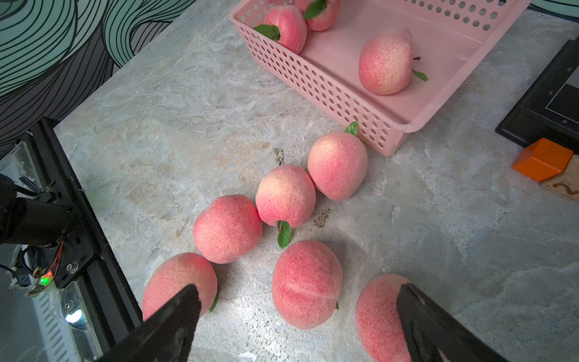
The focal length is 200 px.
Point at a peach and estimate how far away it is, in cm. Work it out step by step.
Position in the image: (306, 282)
Edges: (273, 275), (339, 293)
Size in the image = √((339 − 273)² + (293 − 275)²) = 68 px
Actual size ≈ 6.7 cm
Depth = focal length × actual size / size in the image = 200 × 6.7 / 68 = 19.7 cm
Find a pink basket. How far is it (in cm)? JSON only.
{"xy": [457, 30], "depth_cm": 32.2}
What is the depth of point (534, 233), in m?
0.223
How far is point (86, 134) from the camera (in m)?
0.433
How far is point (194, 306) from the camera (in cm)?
9.4
